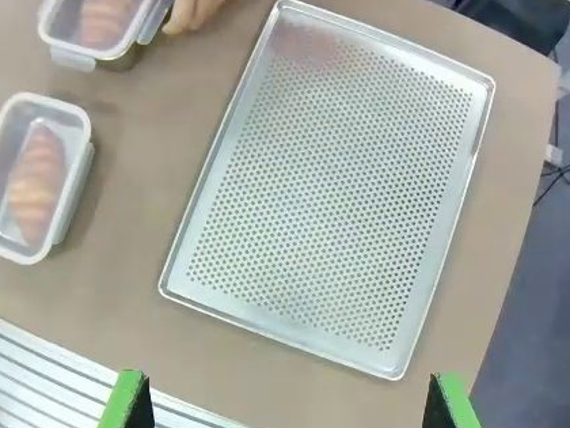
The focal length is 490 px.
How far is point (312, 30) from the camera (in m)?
0.595
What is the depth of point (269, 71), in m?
0.589
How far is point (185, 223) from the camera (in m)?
0.567
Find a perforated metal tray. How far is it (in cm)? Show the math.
Location: (339, 182)
Opposite edges: (214, 143), (453, 231)
Size in pixels = √((453 − 214)² + (231 − 143)²) = 255 px
Actual size ≈ 30.9 cm
Depth = focal length × actual size ÷ size in pixels = 490 × 30.9 ÷ 255 = 59.4 cm
